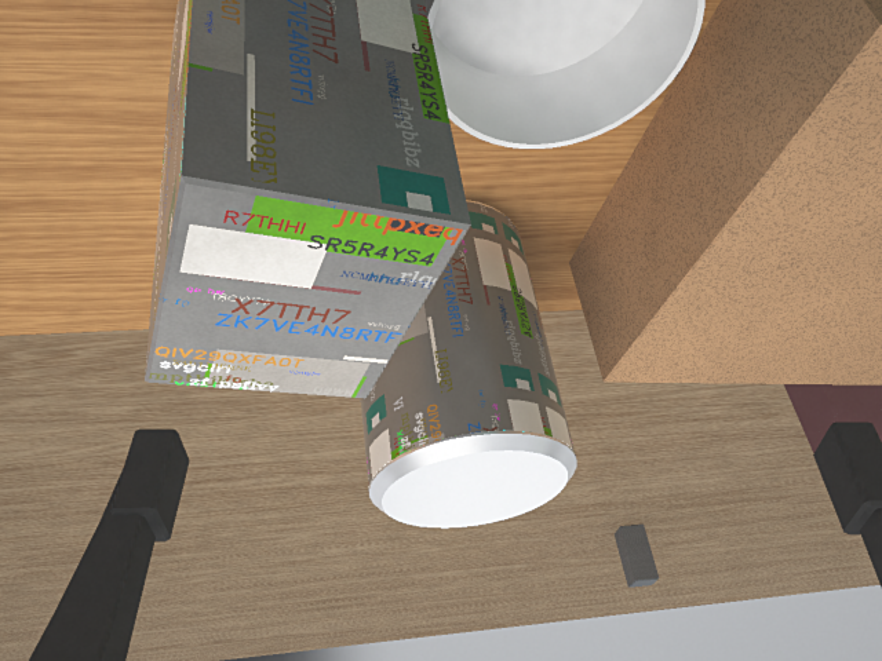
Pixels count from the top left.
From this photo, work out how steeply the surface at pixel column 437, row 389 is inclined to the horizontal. 90°
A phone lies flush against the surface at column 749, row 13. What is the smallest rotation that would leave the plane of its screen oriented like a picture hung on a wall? 0°
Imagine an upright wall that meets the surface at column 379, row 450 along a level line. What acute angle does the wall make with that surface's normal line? 90°
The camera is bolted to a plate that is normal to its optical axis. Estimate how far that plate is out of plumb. 34°
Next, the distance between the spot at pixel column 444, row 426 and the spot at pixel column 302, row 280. 11.7 centimeters
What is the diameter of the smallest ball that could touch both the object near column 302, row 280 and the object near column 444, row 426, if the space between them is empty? 6.6 centimeters
